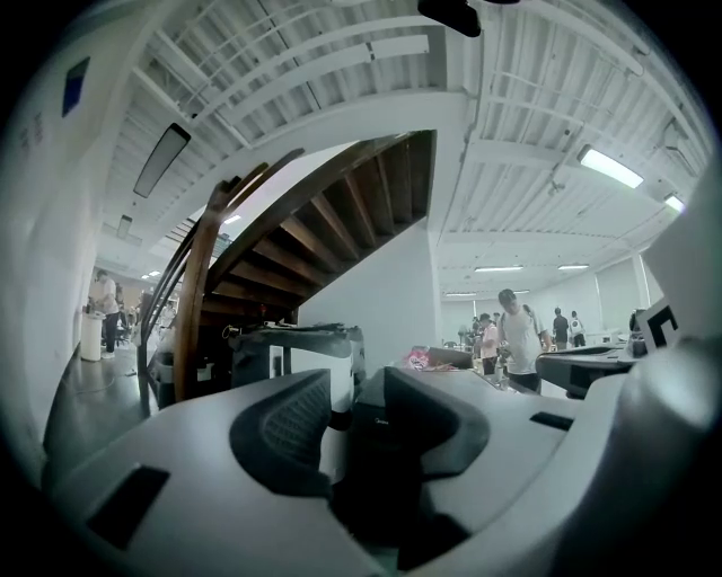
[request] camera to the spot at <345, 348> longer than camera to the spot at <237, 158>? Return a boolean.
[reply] False
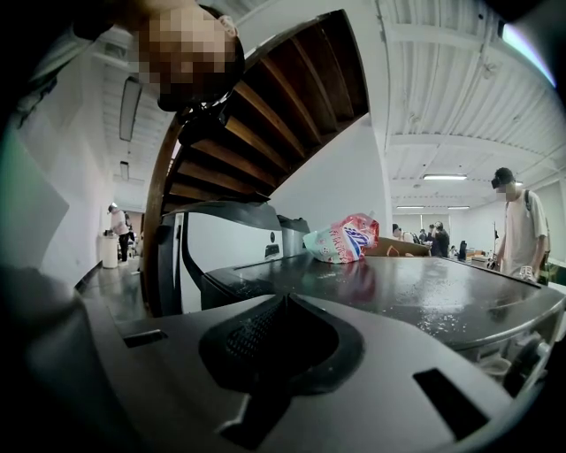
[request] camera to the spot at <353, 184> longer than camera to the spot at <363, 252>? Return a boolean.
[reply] True
